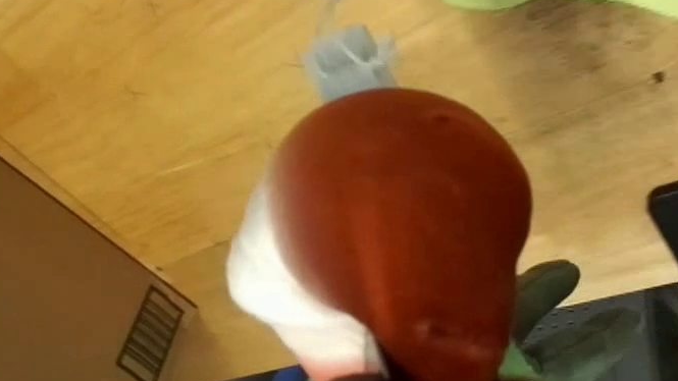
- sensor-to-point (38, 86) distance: 47.3cm
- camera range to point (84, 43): 44.0cm
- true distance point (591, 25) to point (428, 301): 26.8cm
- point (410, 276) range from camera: 14.1cm
